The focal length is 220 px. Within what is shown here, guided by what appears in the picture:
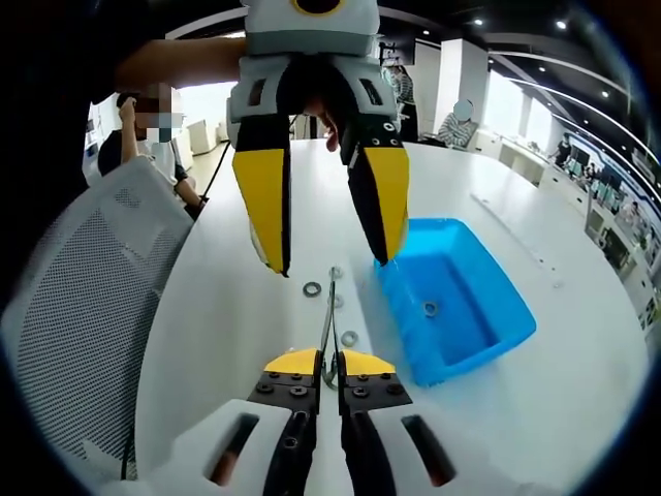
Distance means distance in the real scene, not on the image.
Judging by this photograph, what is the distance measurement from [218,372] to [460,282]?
27.1cm

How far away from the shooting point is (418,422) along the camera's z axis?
0.158ft

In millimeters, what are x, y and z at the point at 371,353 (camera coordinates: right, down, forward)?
(34, 87, 171)

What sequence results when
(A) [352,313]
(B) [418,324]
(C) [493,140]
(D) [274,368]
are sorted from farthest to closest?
(C) [493,140] > (A) [352,313] > (B) [418,324] > (D) [274,368]

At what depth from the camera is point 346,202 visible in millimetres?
364

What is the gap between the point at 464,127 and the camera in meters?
1.695

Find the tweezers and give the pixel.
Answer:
(327, 323)

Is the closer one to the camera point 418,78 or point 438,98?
point 418,78

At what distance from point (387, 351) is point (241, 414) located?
150mm

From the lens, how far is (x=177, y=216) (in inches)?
11.27

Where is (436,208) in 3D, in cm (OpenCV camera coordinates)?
(19.2, -8.1, 36.5)

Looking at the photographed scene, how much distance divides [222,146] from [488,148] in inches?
188.58

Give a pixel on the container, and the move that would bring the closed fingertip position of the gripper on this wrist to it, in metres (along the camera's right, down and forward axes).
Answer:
(431,308), offset (0.097, -0.004, 0.077)

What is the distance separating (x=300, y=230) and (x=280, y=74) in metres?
0.227

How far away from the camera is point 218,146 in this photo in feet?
12.080

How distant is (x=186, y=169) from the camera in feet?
8.764

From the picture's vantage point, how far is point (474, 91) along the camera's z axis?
102.99 inches

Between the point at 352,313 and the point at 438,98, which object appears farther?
the point at 438,98

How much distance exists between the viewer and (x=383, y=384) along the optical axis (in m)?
0.073
